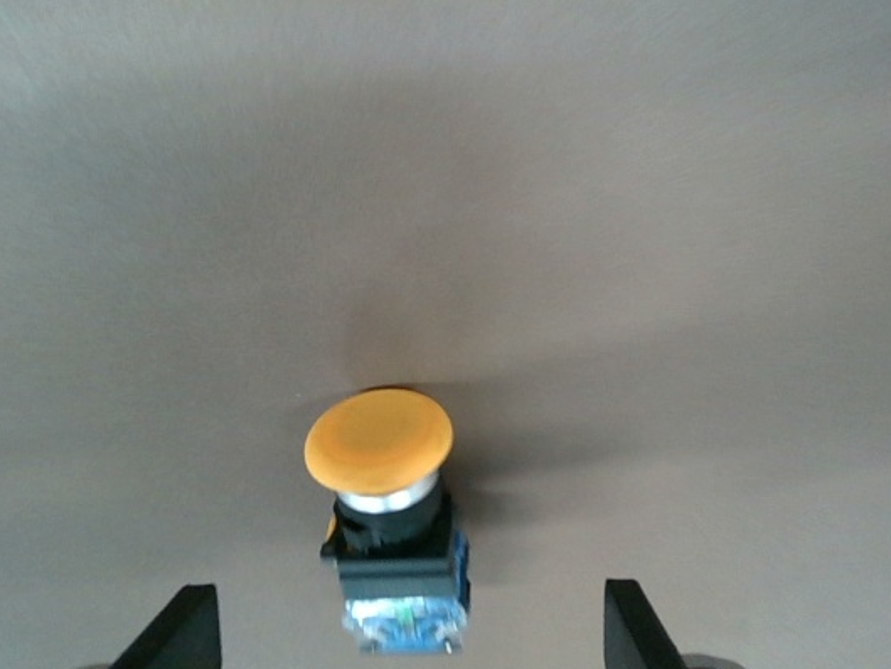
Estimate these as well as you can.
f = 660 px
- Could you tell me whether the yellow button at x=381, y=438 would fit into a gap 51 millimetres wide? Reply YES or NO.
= YES.
